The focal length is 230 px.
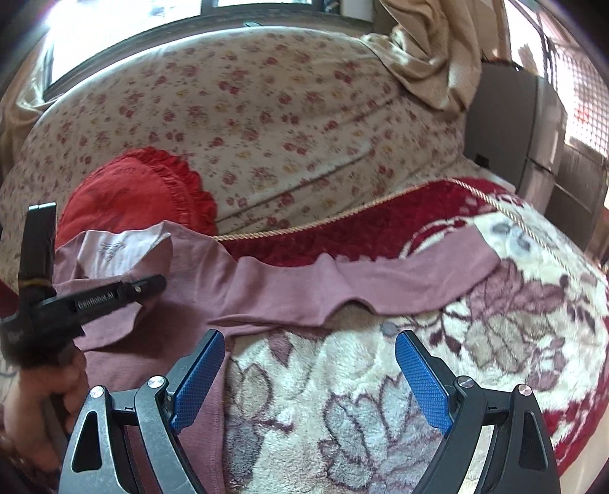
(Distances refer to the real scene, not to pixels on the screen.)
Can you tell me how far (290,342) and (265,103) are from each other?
477 millimetres

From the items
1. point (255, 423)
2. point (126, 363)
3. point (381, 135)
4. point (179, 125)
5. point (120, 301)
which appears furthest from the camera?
point (381, 135)

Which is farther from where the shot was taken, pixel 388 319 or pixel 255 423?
pixel 388 319

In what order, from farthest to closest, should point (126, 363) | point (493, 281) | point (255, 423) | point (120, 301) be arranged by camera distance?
point (493, 281), point (126, 363), point (255, 423), point (120, 301)

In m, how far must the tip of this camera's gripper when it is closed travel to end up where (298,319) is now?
0.121

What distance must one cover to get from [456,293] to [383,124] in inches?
16.73

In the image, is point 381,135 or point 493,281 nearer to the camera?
point 493,281

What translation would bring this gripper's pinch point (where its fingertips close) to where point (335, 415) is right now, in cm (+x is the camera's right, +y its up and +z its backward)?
(2.3, -8.7, -4.2)

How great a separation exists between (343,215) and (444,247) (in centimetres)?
17.5

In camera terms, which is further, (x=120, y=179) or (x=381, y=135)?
(x=381, y=135)

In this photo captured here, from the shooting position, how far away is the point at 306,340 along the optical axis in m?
0.235

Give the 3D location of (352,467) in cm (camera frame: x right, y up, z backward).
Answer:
(3.7, -15.8, -13.5)

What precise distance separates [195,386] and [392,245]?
0.333 metres

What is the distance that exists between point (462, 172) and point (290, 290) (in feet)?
1.899

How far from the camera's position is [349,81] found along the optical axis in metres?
0.413

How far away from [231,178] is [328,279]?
289 millimetres

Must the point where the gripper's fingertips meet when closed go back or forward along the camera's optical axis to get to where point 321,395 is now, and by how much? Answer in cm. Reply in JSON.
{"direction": "forward", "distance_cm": 5.7}

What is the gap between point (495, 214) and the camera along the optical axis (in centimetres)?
26.8

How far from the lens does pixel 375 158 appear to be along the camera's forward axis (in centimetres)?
45.8

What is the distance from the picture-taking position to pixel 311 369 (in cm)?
20.8

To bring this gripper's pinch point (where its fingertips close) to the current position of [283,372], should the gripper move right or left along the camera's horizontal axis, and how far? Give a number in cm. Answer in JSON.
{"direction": "left", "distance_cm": 2.2}

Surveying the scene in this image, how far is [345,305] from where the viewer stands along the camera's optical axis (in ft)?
0.876

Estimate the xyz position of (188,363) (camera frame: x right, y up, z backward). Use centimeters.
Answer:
(-5.0, -4.0, -8.5)

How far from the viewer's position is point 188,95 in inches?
14.07

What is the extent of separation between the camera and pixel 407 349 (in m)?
0.105

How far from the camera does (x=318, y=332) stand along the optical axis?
0.246 meters

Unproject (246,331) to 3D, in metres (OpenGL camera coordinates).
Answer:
(-0.061, -0.064, -0.230)
